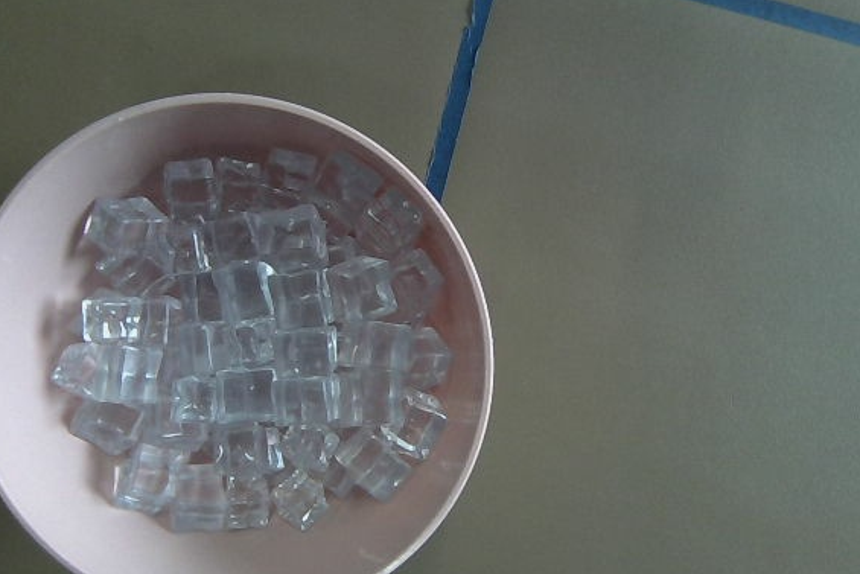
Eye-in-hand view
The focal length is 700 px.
Prompt: In a vertically flipped version of this photo, is the ice at [104, 424] on the right or left?
Options: right | left
Response: left

Prompt: If the robot turned its wrist camera as little as possible so that the ice at [104, 424] just slipped out of view, would it turn left or right?
Options: left | right
Response: right

